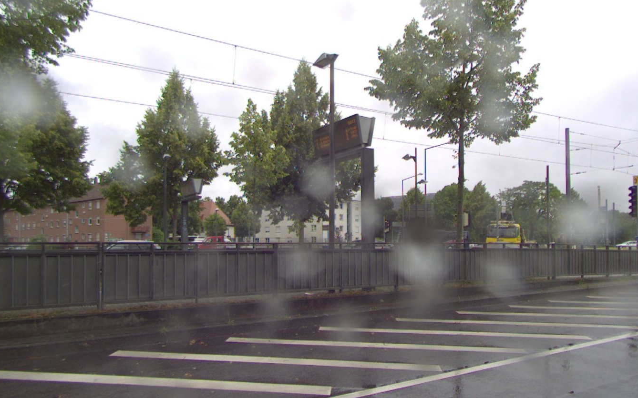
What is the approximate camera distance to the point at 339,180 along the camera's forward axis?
131 feet

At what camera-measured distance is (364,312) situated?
27.3 feet

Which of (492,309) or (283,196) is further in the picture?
(283,196)

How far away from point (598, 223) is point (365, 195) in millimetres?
32455

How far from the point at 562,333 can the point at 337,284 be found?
3.80m

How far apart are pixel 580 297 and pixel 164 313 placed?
9248mm

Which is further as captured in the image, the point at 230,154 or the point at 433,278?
the point at 230,154

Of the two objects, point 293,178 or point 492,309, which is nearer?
point 492,309

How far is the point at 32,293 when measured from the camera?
6.09 m

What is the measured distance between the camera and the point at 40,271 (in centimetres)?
614

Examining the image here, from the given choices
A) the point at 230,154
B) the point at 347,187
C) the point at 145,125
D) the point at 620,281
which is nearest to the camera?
the point at 620,281

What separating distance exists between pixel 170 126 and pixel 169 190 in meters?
5.15

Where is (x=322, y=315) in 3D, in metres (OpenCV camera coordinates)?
(0.05, 1.92, 7.89)

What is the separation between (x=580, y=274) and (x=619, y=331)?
6849mm

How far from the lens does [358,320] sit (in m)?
8.39

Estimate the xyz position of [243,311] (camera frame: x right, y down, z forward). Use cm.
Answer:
(-125, 178, 759)

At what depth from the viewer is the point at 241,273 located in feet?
25.5

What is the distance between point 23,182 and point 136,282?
2355cm

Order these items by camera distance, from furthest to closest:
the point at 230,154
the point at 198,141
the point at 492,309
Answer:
the point at 198,141, the point at 230,154, the point at 492,309

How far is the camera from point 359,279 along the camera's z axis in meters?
9.16

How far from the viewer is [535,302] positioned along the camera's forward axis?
995 centimetres

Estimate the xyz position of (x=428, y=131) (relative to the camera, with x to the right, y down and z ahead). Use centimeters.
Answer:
(297, -177, 1309)

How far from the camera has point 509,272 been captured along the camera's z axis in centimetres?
1188
